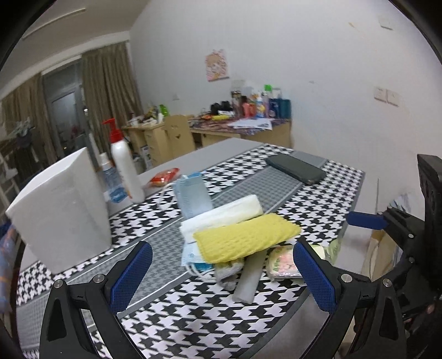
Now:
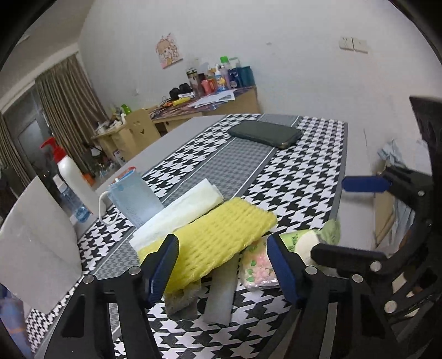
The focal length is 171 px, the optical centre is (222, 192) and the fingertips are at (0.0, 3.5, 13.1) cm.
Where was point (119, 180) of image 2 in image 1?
[188, 178]
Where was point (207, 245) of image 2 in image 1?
[249, 240]
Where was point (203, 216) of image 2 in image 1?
[247, 221]
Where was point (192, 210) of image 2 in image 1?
[240, 214]
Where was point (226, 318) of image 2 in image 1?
[249, 298]
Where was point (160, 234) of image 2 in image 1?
[210, 226]
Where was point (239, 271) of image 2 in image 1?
[265, 265]
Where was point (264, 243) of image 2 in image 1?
[288, 248]
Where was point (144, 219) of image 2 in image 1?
[195, 213]
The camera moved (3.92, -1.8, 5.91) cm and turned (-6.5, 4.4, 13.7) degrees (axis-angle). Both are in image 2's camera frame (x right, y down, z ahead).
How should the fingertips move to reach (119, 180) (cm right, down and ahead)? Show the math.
Same point in image 1: (188, 178)
Lens distortion: too large to triangulate
Depth by eye ≈ 15.2 cm
Right of the camera ≈ -10.5 cm
Down from the camera ≈ -1.2 cm
Offset = (right, down, depth) − fingertips = (-10.5, -1.2, 15.2) − (0.0, 3.5, 13.1) = (-10.5, -4.7, 2.1) cm
Between the fingers? no
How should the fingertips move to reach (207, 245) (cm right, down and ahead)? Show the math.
Same point in image 1: (249, 240)
Lens distortion: too large to triangulate
Depth by eye ≈ 11.9 cm
Right of the camera ≈ -1.1 cm
Down from the camera ≈ 3.9 cm
Offset = (right, down, depth) − fingertips = (-1.1, 3.9, 11.9) − (0.0, 3.5, 13.1) = (-1.1, 0.4, -1.2) cm
Between the fingers? yes
